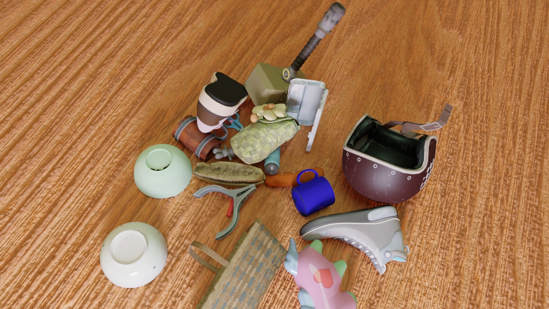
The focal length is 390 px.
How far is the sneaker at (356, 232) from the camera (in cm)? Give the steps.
Edges: (300, 236), (399, 220)
Physical size across the line of sight ~ 24.5 cm
Size in the image = sqrt((399 - 300)**2 + (236 - 220)**2) = 100 px
Distance from the camera = focal length * physical size / size in the image = 390 * 24.5 / 100 = 95.5 cm
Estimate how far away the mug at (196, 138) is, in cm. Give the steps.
Edges: (180, 120), (219, 147)
Physical size across the line of sight ~ 12.8 cm
Size in the image = sqrt((219 - 180)**2 + (147 - 120)**2) = 47 px
Distance from the camera = focal length * physical size / size in the image = 390 * 12.8 / 47 = 106.2 cm
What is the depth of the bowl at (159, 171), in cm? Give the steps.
Edges: (133, 171), (192, 171)
Physical size across the line of sight ~ 15.2 cm
Size in the image = 192 - 133 = 59 px
Distance from the camera = focal length * physical size / size in the image = 390 * 15.2 / 59 = 100.5 cm
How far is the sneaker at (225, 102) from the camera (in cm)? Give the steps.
Edges: (236, 81), (199, 130)
Physical size across the line of sight ~ 16.7 cm
Size in the image = sqrt((236 - 199)**2 + (130 - 81)**2) = 61 px
Distance from the camera = focal length * physical size / size in the image = 390 * 16.7 / 61 = 106.8 cm
